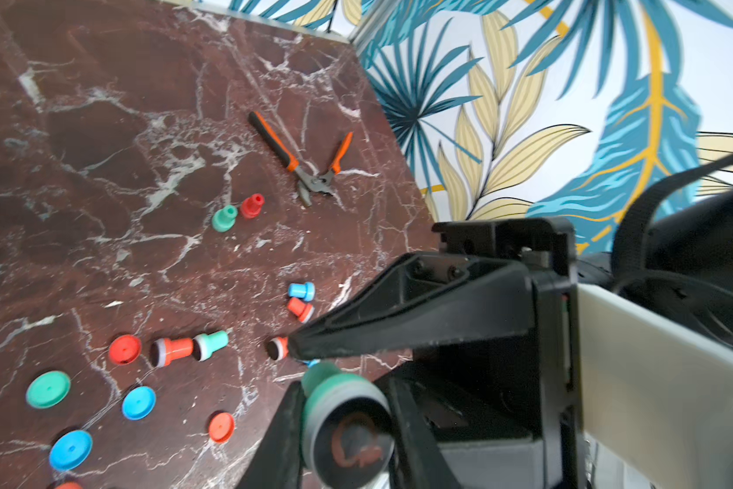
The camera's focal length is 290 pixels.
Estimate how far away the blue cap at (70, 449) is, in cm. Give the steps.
Real size ≈ 2.7 cm
Endpoints: (60, 438), (81, 462)
Size in the image = √((81 − 60)² + (462 − 438)²) = 32 px
Distance from the camera = focal length × real size / size in the image = 290 × 2.7 / 32 = 24.5 cm
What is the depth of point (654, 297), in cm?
13.0
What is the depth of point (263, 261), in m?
0.428
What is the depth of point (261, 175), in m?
0.474
